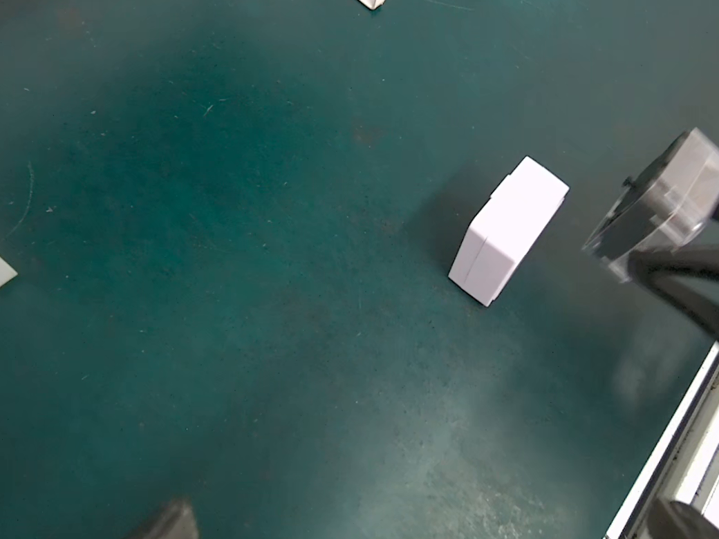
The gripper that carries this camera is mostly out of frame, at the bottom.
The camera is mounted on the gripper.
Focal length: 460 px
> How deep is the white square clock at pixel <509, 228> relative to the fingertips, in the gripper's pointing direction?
6.0 in
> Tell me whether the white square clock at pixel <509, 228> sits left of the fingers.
No
